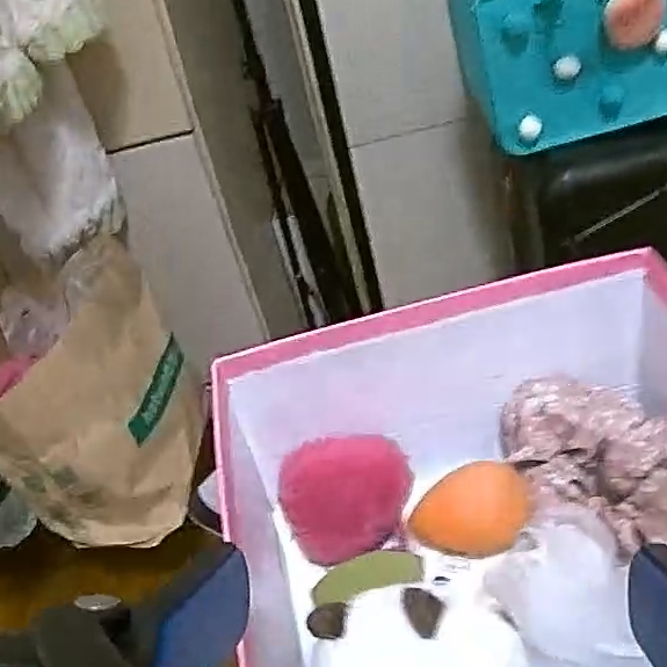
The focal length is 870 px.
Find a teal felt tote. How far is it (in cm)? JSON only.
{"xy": [584, 37], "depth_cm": 85.6}
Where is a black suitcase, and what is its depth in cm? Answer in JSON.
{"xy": [653, 200], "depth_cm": 93.7}
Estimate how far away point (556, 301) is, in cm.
37.5
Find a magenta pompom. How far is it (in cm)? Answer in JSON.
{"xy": [342, 498], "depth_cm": 36.8}
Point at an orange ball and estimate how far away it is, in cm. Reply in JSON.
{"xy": [473, 509], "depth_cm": 34.4}
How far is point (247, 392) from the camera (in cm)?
36.6
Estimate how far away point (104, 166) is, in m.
1.086
